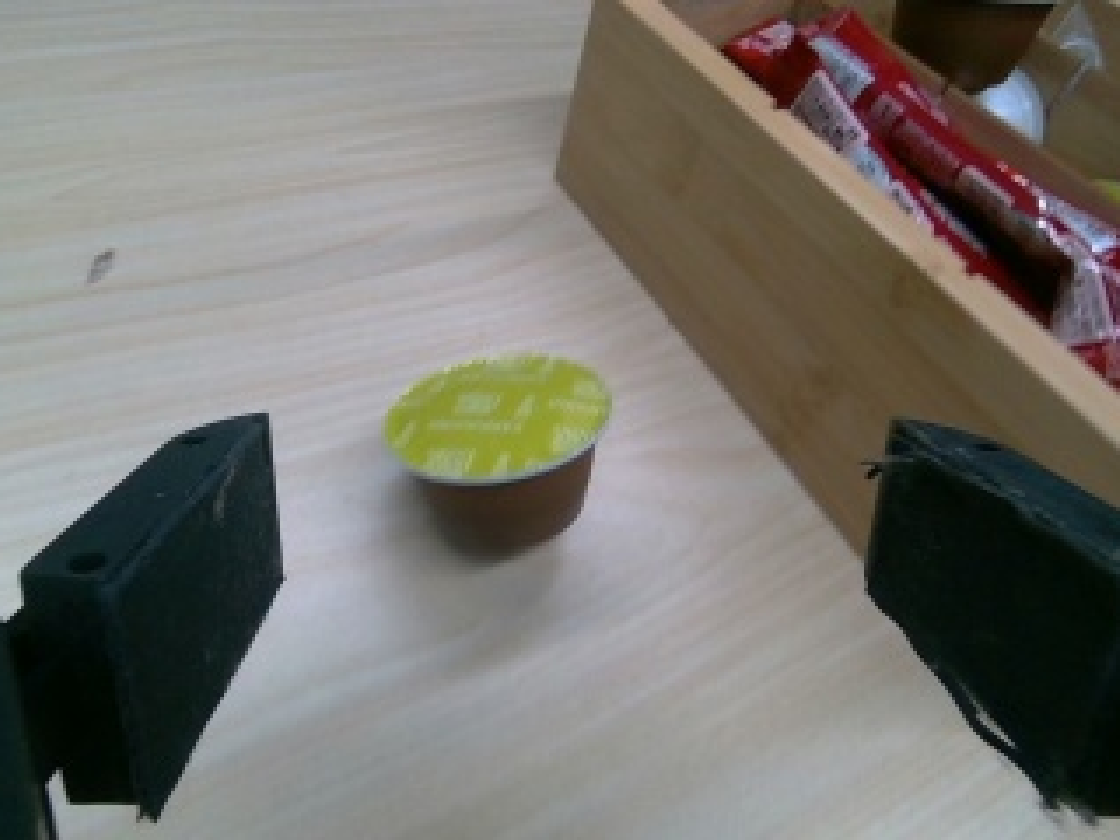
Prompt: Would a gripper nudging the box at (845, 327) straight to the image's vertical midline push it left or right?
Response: Left.

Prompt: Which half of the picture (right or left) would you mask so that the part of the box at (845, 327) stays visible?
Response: Left.

